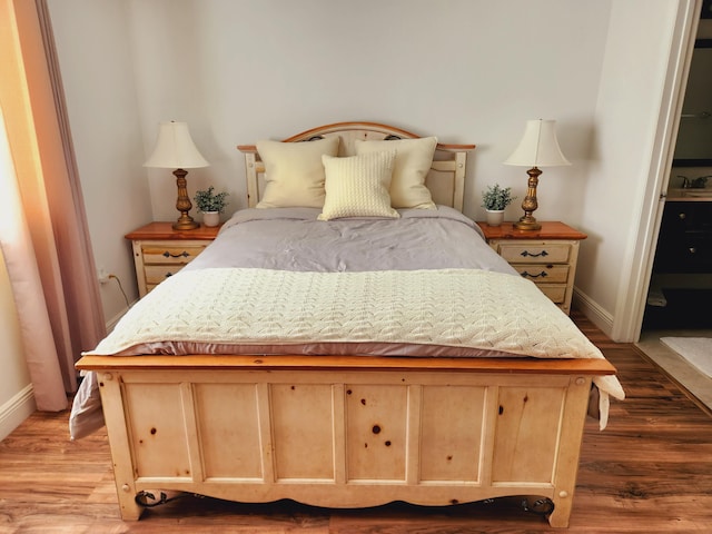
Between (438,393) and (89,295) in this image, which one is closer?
(438,393)

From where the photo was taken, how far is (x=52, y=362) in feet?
6.93

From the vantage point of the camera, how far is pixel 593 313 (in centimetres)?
319

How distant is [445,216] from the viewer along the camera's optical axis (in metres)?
2.78

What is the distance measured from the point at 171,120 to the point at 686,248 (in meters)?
3.40

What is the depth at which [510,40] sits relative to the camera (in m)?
3.12

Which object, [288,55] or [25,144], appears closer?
[25,144]

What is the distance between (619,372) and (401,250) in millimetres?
1432

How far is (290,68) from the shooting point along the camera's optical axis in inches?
125

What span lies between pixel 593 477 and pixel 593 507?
0.17m

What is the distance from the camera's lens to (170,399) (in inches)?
57.7

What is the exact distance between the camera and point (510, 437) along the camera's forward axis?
1480 mm

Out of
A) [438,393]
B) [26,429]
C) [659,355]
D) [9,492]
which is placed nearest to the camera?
[438,393]

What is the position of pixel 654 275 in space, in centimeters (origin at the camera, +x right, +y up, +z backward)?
(221, -6, -354)

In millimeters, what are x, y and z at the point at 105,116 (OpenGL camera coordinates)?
(-1444, 868, -2762)

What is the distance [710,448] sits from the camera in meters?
1.98

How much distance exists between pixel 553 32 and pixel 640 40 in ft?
1.86

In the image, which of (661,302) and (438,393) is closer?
(438,393)

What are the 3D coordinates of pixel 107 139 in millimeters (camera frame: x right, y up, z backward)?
(-1446, 741, -2789)

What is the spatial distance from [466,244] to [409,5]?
1.78 metres

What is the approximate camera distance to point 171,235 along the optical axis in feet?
9.70

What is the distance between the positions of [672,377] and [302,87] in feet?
9.12

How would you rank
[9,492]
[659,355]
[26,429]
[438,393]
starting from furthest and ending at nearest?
[659,355] → [26,429] → [9,492] → [438,393]
